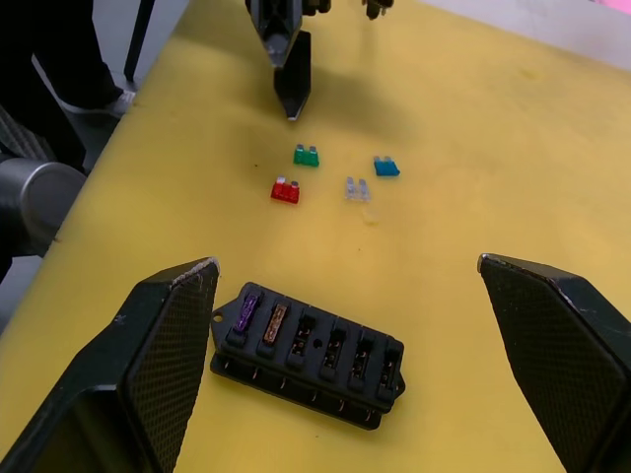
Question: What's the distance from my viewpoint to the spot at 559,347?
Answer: ~71 mm

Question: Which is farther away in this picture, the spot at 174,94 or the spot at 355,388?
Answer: the spot at 174,94

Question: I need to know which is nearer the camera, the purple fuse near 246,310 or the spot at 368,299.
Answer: the purple fuse near 246,310

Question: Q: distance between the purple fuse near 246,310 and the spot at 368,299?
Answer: ~81 mm

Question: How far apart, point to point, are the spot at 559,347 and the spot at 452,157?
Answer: ~257 mm

